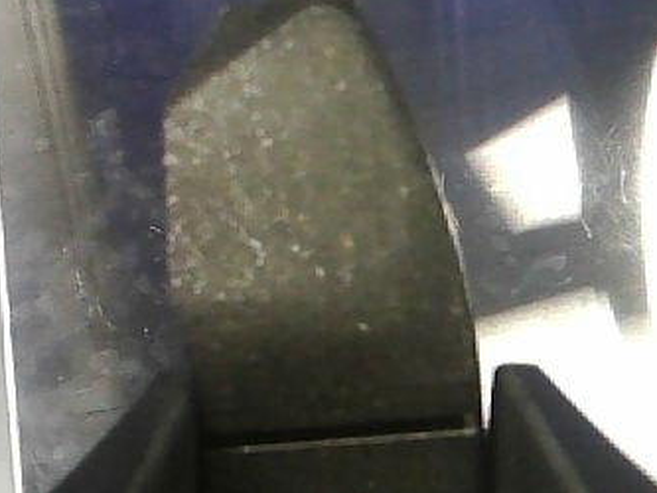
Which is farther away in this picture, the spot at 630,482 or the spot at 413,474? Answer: spot at 413,474
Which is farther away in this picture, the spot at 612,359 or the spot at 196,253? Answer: spot at 612,359
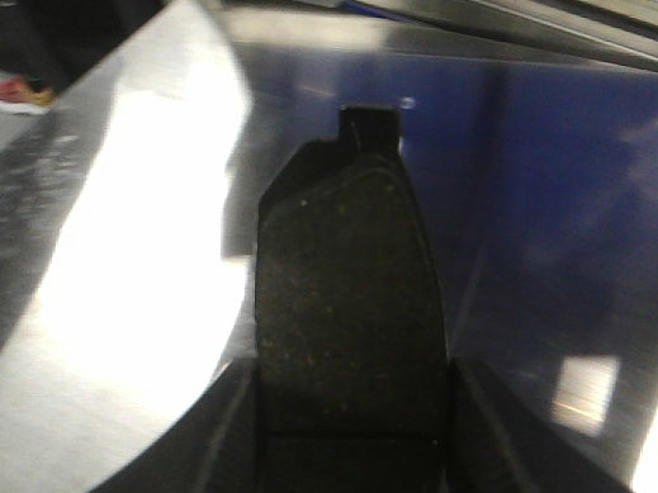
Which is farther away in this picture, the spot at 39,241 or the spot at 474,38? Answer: spot at 474,38
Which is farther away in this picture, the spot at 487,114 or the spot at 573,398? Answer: spot at 487,114
